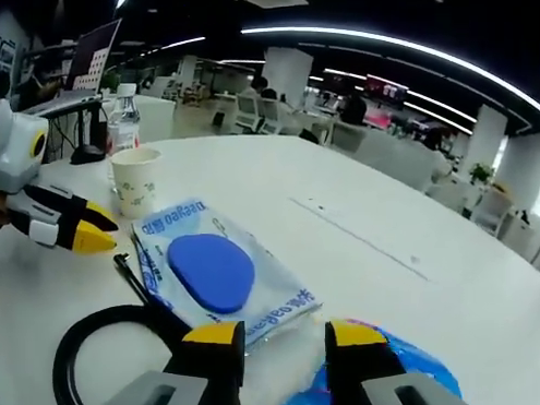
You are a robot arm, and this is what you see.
more distant of the spot at pixel x=348, y=44 / the blue packet at x=417, y=360 = the spot at pixel x=348, y=44
farther-by the spot at pixel x=479, y=249 vs the spot at pixel x=443, y=306 = 8.2 in
farther target (the spot at pixel x=92, y=270, the spot at pixel x=349, y=133) = the spot at pixel x=349, y=133
the spot at pixel x=436, y=284 depth from viewpoint = 11.2 in
depth at the spot at pixel x=359, y=104 = 82.0 in
point-to-point distance the blue packet at x=417, y=360–the spot at pixel x=359, y=104 = 94.7 in
